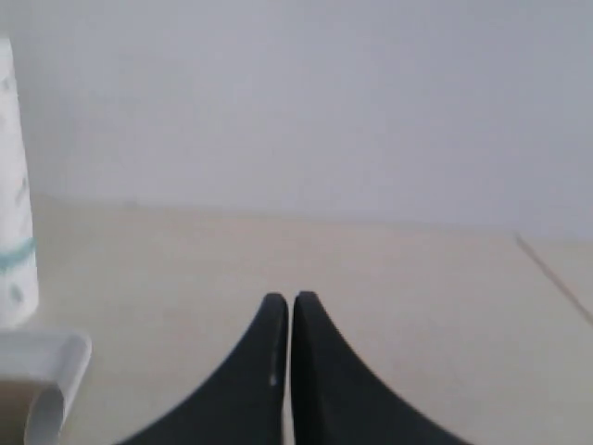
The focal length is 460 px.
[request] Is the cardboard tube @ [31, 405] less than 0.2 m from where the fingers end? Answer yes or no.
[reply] No
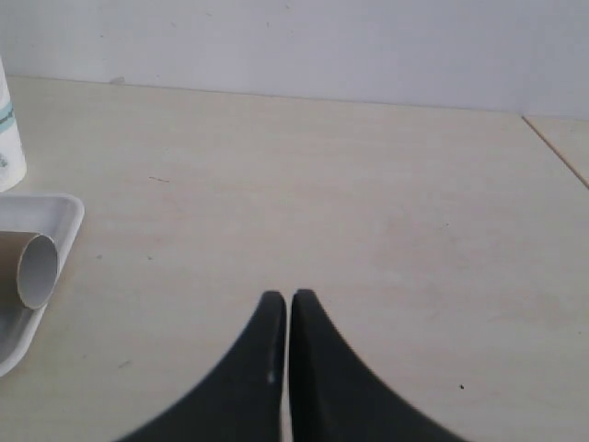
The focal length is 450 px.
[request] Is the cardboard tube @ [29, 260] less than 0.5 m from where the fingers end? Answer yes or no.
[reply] Yes
